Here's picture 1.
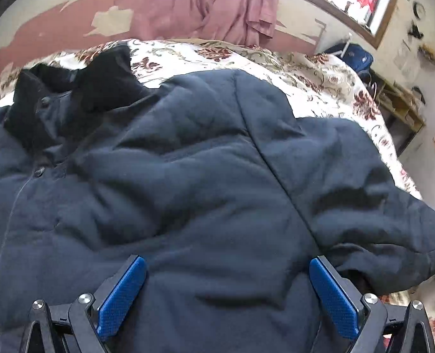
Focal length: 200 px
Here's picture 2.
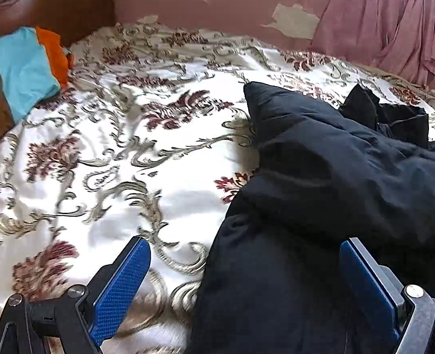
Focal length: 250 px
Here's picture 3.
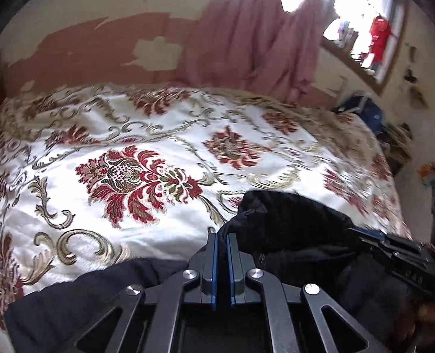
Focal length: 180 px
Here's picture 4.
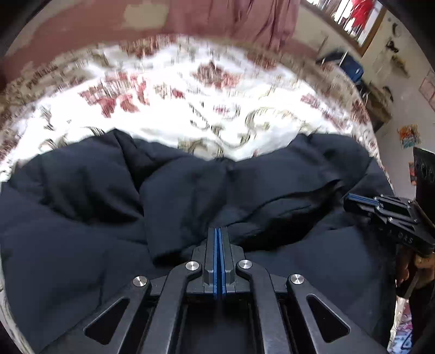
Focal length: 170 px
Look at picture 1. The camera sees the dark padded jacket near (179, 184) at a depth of 12.5 centimeters.
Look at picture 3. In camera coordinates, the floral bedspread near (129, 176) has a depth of 24.1 centimeters.
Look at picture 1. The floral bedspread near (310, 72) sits 77.1 centimeters from the camera.
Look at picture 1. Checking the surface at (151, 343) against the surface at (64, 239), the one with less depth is the surface at (151, 343).
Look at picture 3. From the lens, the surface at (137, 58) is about 65.1 centimeters away.
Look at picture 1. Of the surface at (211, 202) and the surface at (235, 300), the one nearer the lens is the surface at (235, 300).
